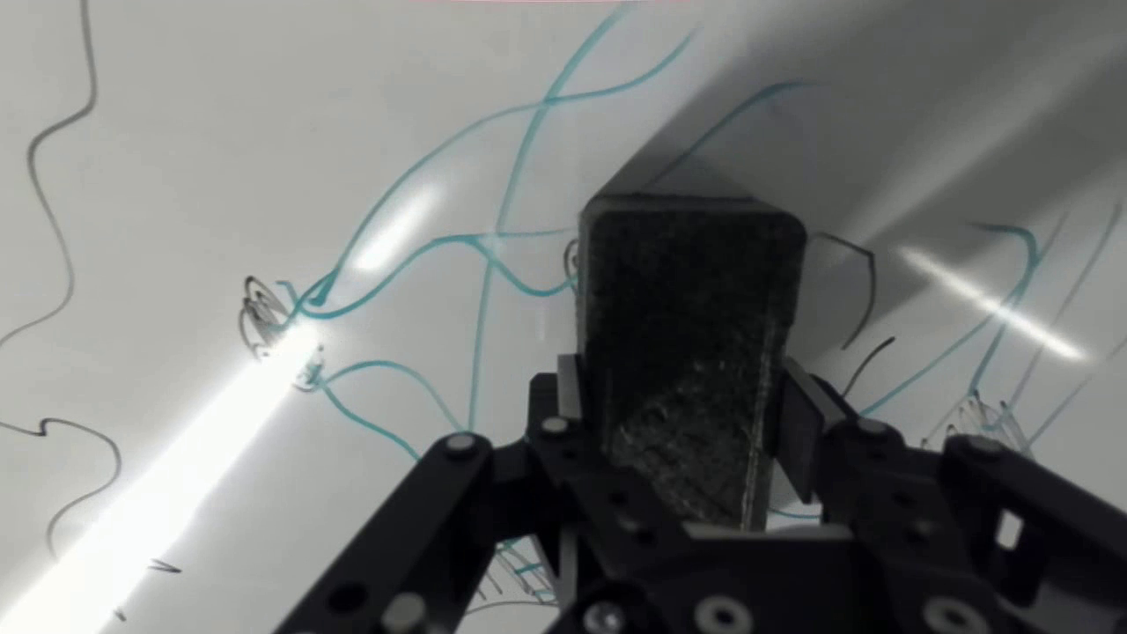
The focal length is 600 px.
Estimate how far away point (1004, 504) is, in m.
0.106
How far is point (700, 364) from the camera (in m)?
0.142
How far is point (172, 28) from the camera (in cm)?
14.5
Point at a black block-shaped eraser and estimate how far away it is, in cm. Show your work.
Location: (690, 291)
Edge pixels: (577, 340), (780, 369)
Span in pixels = √((780 - 577)² + (369 - 340)²) = 205 px
Real span ≈ 4.9 cm
Distance = focal length × real span / span in pixels = 600 × 4.9 / 205 = 14.3 cm
